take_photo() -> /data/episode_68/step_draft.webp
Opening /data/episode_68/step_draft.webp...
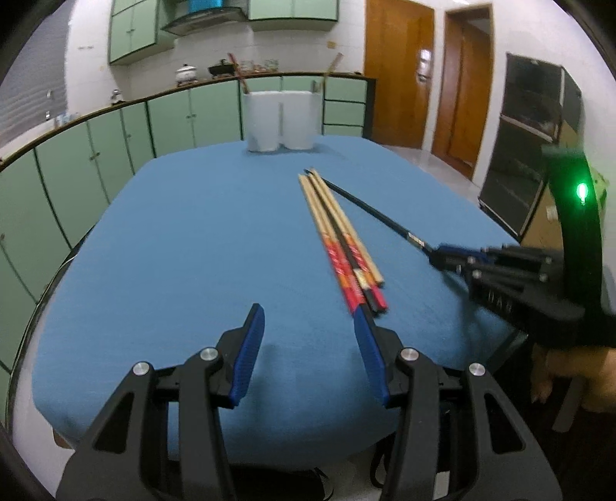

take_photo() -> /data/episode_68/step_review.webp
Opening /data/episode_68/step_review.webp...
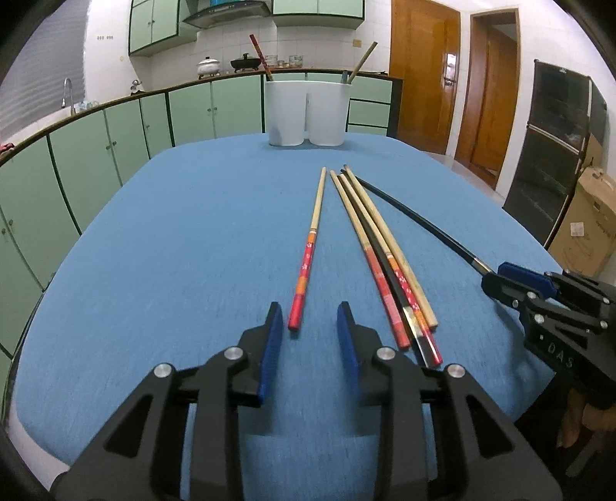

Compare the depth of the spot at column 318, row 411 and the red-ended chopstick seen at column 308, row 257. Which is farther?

Between the spot at column 318, row 411 and the red-ended chopstick seen at column 308, row 257, the more distant from the lens is the red-ended chopstick seen at column 308, row 257.

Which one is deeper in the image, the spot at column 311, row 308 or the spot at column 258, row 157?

Of the spot at column 258, row 157 and the spot at column 311, row 308, the one sitting further away is the spot at column 258, row 157.

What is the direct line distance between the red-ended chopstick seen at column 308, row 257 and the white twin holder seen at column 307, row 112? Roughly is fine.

The 3D distance between the red-ended chopstick seen at column 308, row 257 and the white twin holder seen at column 307, row 112 comes to 0.32 metres.

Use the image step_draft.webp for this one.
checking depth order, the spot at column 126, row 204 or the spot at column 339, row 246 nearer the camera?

Comparing the spot at column 126, row 204 with the spot at column 339, row 246, the nearer to the camera is the spot at column 339, row 246.

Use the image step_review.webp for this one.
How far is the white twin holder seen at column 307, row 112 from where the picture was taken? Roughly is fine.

Looking through the camera, the white twin holder seen at column 307, row 112 is about 0.37 metres away.

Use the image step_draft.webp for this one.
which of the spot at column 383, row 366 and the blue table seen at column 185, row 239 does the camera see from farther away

In terms of distance to the camera, between the spot at column 383, row 366 and the blue table seen at column 185, row 239 the larger belongs to the blue table seen at column 185, row 239.

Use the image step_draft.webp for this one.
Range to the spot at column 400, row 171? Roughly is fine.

Measured from the camera, the spot at column 400, row 171 is 0.38 metres away.

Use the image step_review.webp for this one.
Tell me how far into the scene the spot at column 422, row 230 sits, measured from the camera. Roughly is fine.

From the lens, the spot at column 422, row 230 is about 0.20 metres away.

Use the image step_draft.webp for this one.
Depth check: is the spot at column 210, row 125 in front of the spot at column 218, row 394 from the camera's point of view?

Nope

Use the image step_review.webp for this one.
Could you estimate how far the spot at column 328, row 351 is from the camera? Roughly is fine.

In camera coordinates, the spot at column 328, row 351 has a depth of 0.11 metres.

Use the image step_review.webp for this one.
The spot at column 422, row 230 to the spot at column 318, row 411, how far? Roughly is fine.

The direct distance between the spot at column 422, row 230 and the spot at column 318, row 411 works out to 0.18 metres.

